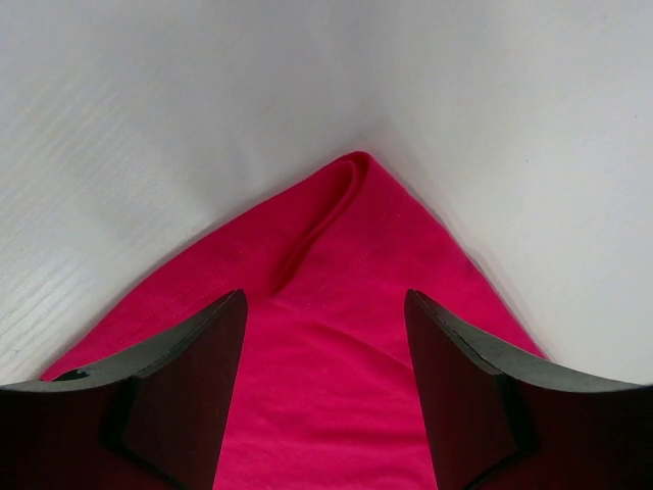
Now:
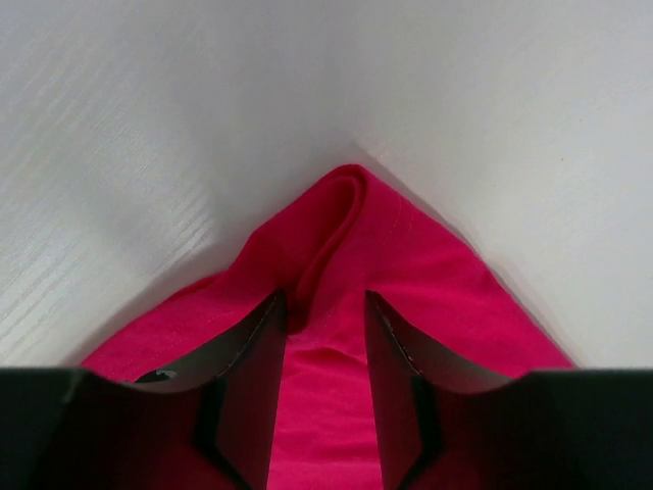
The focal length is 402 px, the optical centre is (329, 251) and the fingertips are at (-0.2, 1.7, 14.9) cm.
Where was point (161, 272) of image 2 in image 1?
[158, 249]
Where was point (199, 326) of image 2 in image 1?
[197, 297]
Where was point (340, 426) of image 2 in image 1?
[331, 406]
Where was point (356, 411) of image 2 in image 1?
[348, 392]
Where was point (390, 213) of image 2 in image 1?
[385, 198]
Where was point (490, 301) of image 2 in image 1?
[470, 287]
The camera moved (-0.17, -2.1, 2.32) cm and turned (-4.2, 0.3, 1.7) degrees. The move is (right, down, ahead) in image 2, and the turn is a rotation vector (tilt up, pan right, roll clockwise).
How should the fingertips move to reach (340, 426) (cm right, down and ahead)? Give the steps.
Match in image 1: (331, 406)
Lens distortion: small
Corrected for the turn = (331, 406) rotated by (4.2, -0.3, -1.7) degrees = (333, 373)
Shift in y = 373 - 426 = -53 px
Pixels from centre = 373 - 251 = 122 px
Depth = (focal length · move down - pixels from centre · move ahead) / shift = (402 · (-2.1) - 122 · 2.32) / (-53) = (-844.2 - 283.04) / (-53) = -1127.24 / (-53) = 21.3 cm
Right of the camera = (x - centre x) · depth / focal length = (340 - 329) · 21.3 / 402 = 0.6 cm
Down from the camera = (y - centre y) · depth / focal length = (426 - 251) · 21.3 / 402 = 9.3 cm
From the fingertips = (right, down, depth) - fingertips = (0.6, 9.3, 21.3) - (-0.2, 1.7, 14.9) = (0.8, 7.6, 6.4) cm
Between the fingers? no
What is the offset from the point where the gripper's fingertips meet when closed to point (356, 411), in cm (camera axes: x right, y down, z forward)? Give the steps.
Match in image 1: (348, 392)
Lens distortion: small
Corrected for the turn = (348, 392) rotated by (4.2, -0.3, -1.7) degrees = (349, 359)
Shift in y = 359 - 411 = -52 px
Pixels from centre = 359 - 251 = 108 px
Depth = (focal length · move down - pixels from centre · move ahead) / shift = (402 · (-2.1) - 108 · 2.32) / (-52) = (-844.2 - 250.56) / (-52) = -1094.76 / (-52) = 21.1 cm
Right of the camera = (x - centre x) · depth / focal length = (356 - 329) · 21.1 / 402 = 1.4 cm
Down from the camera = (y - centre y) · depth / focal length = (411 - 251) · 21.1 / 402 = 8.4 cm
From the fingertips = (right, down, depth) - fingertips = (1.4, 8.4, 21.1) - (-0.2, 1.7, 14.9) = (1.6, 6.7, 6.2) cm
Between the fingers? no
